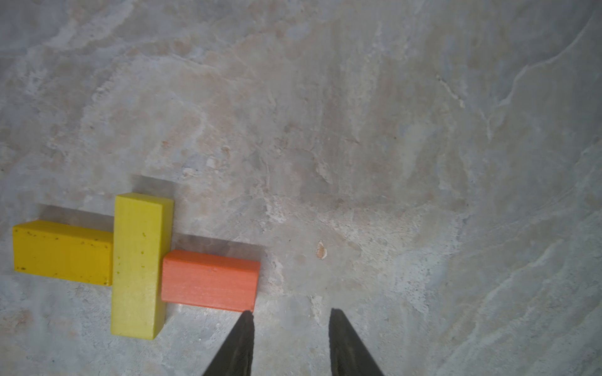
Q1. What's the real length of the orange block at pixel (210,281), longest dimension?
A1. About 0.062 metres

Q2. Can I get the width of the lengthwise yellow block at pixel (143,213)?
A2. About 0.030 metres

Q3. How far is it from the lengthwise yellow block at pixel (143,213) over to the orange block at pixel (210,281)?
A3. About 0.057 metres

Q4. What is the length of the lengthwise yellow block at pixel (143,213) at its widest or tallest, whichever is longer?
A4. About 0.091 metres

